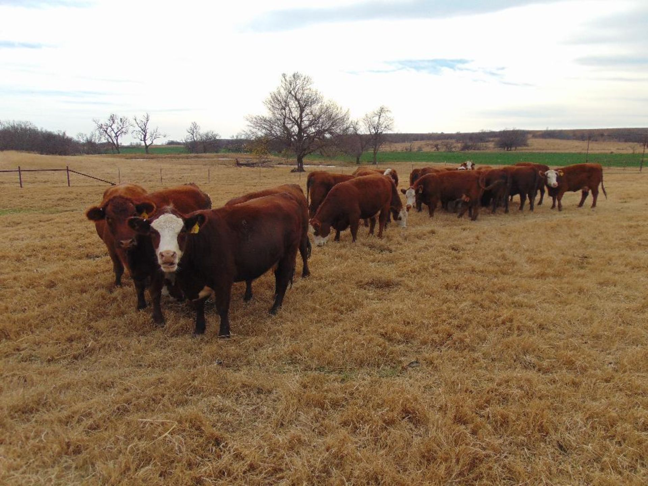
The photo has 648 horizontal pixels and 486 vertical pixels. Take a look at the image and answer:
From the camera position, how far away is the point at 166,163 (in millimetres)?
46719

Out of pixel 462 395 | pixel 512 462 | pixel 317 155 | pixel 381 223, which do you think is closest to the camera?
pixel 512 462

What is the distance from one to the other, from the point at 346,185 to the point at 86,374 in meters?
6.17

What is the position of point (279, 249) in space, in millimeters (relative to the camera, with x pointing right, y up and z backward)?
(-556, -79, -4859)

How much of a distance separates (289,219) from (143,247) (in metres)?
1.85

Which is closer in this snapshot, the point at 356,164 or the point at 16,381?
the point at 16,381

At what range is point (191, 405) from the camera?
10.7 feet

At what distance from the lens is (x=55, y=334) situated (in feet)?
14.4

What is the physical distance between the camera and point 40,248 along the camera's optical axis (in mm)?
7961

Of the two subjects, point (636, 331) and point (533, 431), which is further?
point (636, 331)

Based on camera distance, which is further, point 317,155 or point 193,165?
point 317,155

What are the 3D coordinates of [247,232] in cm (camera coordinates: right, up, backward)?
(-91, 13, -454)

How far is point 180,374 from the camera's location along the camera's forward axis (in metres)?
3.68

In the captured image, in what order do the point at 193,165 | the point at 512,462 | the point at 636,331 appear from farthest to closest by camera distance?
the point at 193,165
the point at 636,331
the point at 512,462

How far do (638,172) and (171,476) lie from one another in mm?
35941

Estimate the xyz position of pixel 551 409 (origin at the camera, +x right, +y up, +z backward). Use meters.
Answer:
(1.90, -1.39, -3.21)

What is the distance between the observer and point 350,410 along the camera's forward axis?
3.18 metres

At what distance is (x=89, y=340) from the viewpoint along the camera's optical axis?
4387 millimetres

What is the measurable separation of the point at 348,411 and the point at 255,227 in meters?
2.38

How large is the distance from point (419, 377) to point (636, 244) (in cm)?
753

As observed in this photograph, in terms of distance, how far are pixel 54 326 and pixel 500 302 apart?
5.73 m

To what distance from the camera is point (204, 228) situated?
14.0ft

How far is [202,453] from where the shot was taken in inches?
108
